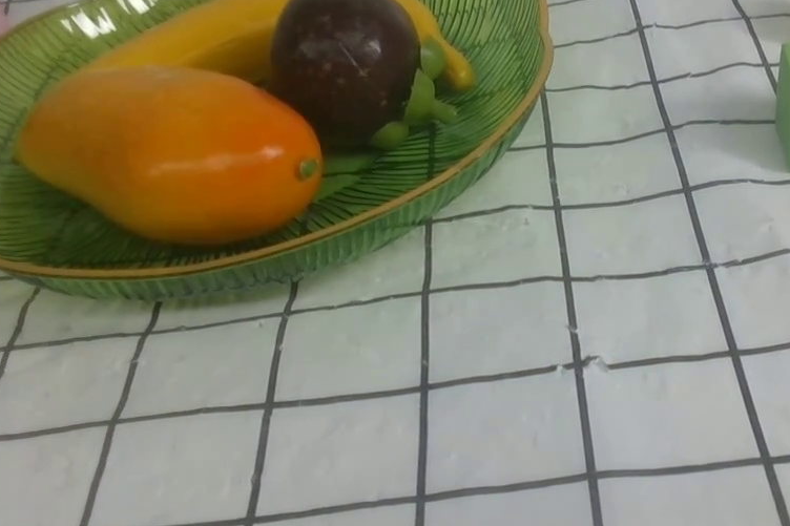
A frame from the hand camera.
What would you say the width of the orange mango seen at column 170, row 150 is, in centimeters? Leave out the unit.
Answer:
5.9
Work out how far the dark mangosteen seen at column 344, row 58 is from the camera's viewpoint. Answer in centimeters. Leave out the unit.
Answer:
34.9
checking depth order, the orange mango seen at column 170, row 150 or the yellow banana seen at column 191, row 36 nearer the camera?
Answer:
orange mango
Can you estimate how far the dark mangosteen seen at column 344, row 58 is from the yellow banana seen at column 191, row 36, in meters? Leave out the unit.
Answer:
0.081
